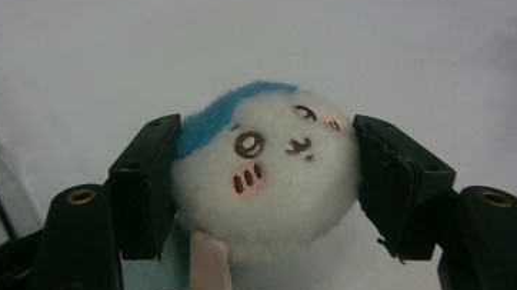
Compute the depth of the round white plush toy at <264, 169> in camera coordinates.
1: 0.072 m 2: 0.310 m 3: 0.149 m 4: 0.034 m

1: 0.072 m

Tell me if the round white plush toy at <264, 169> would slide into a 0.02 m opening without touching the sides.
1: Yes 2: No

2: No

